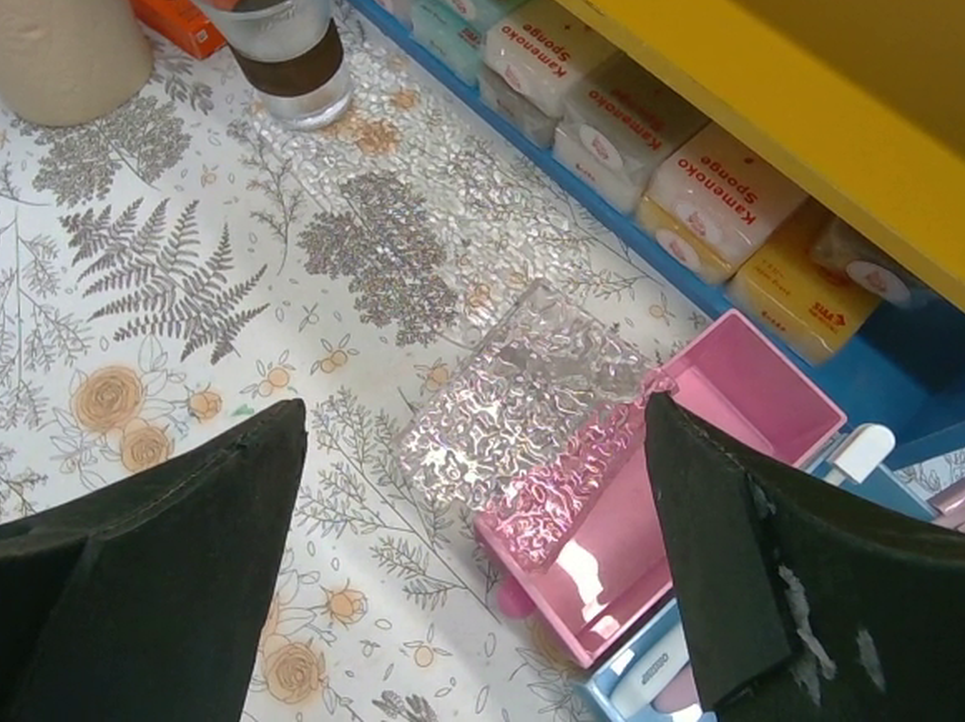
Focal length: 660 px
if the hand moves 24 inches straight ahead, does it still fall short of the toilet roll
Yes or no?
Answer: No.
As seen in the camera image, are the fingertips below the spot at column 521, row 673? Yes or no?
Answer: No.
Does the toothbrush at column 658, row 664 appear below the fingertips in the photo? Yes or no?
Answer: Yes.
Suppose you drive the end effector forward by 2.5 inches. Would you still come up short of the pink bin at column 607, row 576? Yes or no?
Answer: No.
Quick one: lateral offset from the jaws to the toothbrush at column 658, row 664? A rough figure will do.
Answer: 3 inches right, more or less.
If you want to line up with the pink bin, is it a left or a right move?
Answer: Right for the pink bin.
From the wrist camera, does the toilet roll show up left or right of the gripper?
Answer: Hmm, left.
